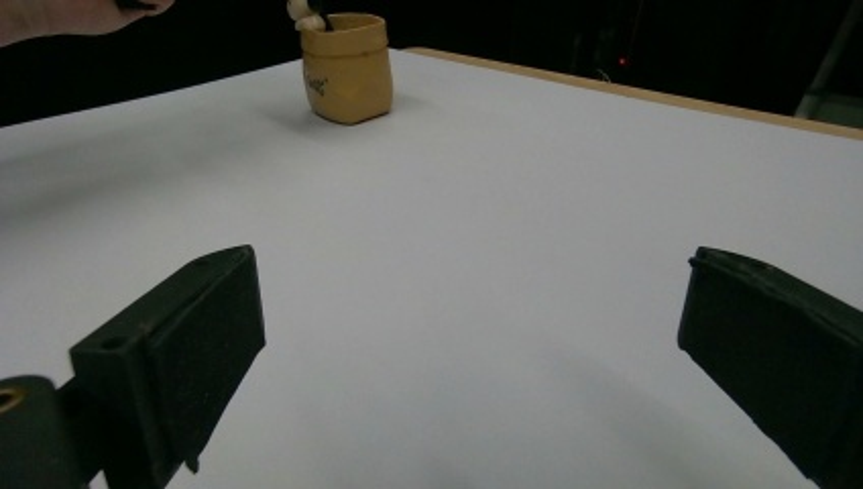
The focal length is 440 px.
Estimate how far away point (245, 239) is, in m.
0.249
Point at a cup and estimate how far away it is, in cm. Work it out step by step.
Location: (347, 56)
Edges: (303, 73), (390, 63)
Size in the image = √((390 - 303)² + (73 - 63)²) = 88 px
Physical size ≈ 7.5 cm
Depth = focal length · physical size / size in the image = 440 · 7.5 / 88 = 37.5 cm
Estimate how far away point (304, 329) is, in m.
0.191
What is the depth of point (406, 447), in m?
0.145
